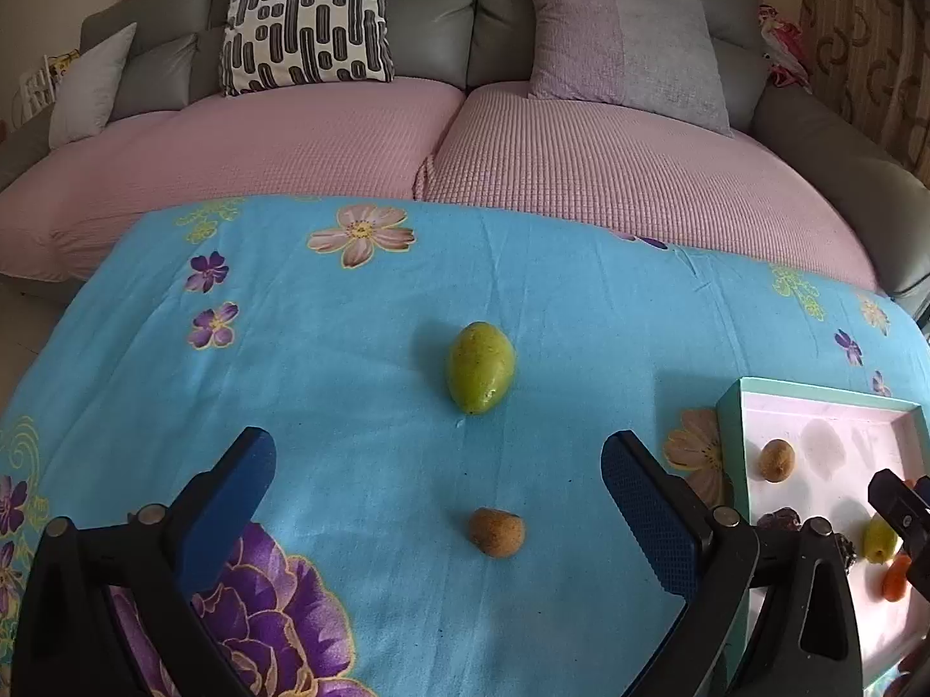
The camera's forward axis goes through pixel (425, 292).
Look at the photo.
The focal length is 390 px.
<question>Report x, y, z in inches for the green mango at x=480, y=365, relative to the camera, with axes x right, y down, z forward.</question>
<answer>[0.9, 1.0, 7.8]</answer>
